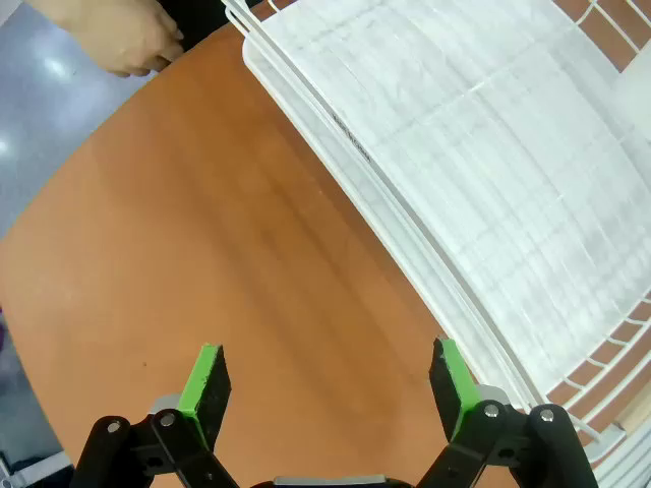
Question: How far is the rack at (478,173) away from point (305,256) in cm?
Answer: 16.5 cm

Question: How far away does the rack at (478,173) sit from the point where this was shot in cm?
Answer: 29.3 cm

Question: How far is point (468,176) from where the picture was taken in cm?
Answer: 29.4 cm

Question: the depth at point (305,256) in cm?
Answer: 30.5 cm

Question: Quick one: point (59,39) nearer the lens than point (417,134)? Return a boolean.
Answer: False

Question: Tell me how far into the scene point (103,221) sits, measured from the camera. In cm, please.
Answer: 33.6 cm

